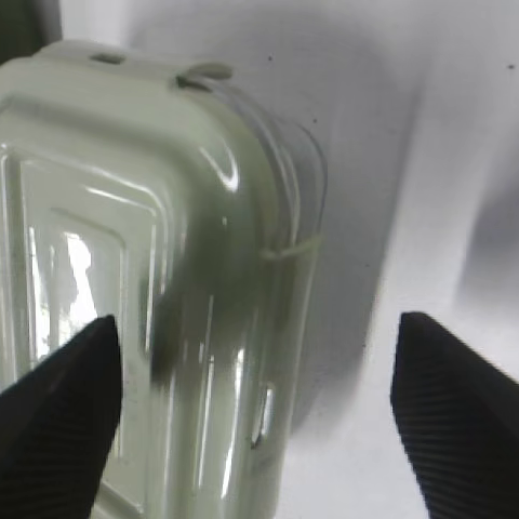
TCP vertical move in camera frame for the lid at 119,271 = Up.
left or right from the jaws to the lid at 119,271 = Left.
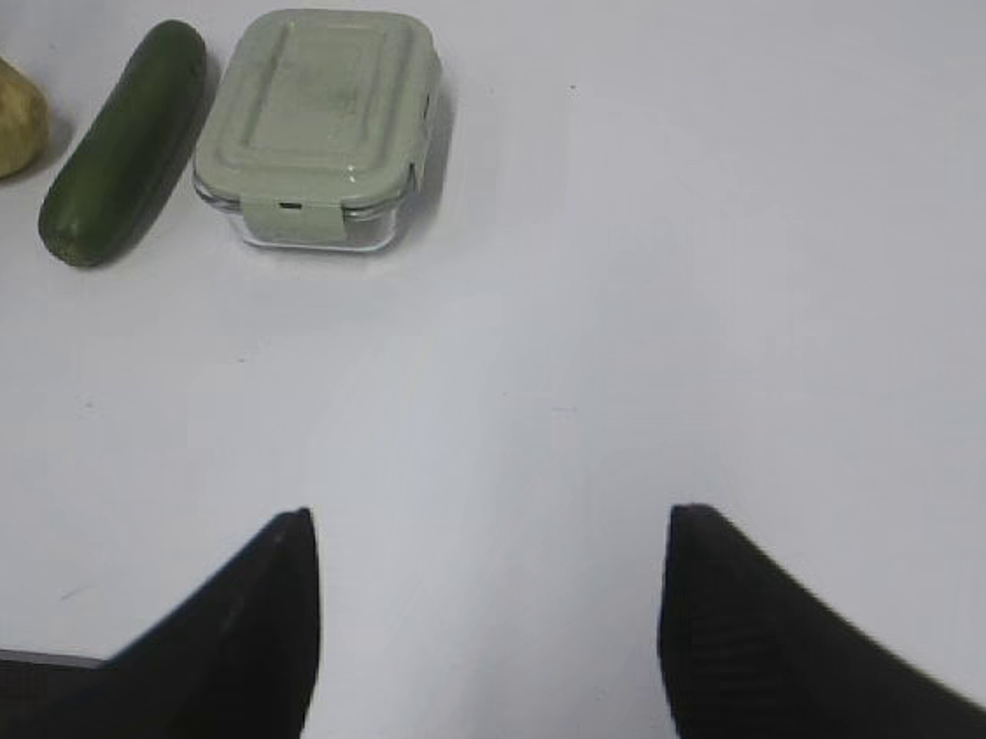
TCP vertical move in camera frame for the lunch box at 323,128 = Up.
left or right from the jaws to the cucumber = Left.
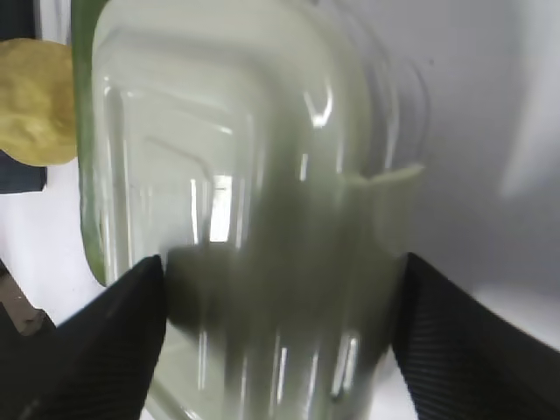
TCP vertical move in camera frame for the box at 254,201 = Up.
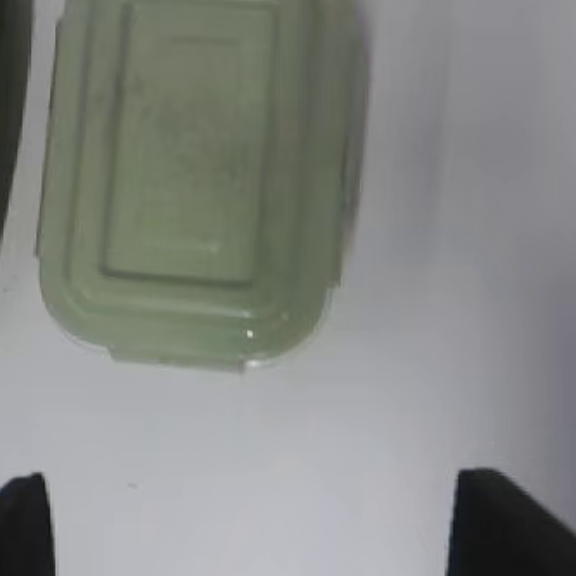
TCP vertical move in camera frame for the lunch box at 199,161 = Up.
